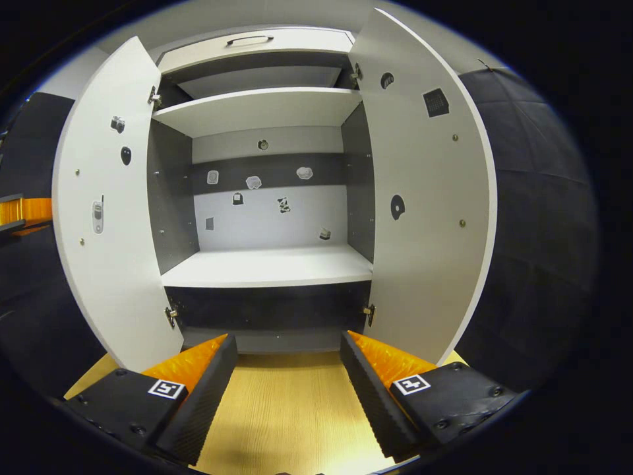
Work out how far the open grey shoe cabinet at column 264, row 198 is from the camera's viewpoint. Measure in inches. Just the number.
23.9

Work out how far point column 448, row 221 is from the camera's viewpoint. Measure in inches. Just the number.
7.5

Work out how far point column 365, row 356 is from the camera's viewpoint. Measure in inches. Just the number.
4.2

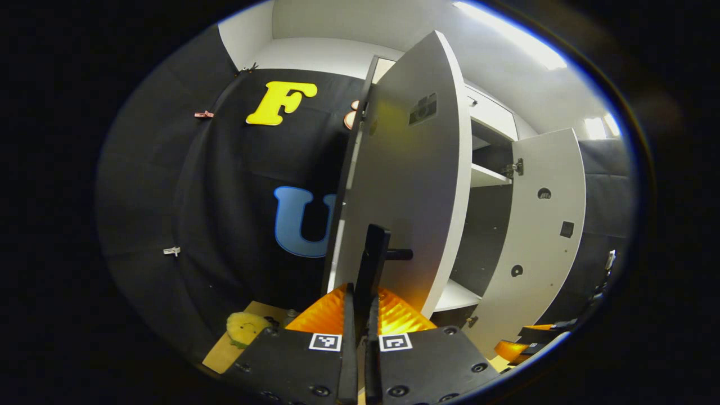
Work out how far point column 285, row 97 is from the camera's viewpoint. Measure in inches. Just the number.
22.4

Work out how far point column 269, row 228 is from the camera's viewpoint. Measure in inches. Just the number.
22.5

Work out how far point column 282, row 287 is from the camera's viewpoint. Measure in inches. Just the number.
22.9

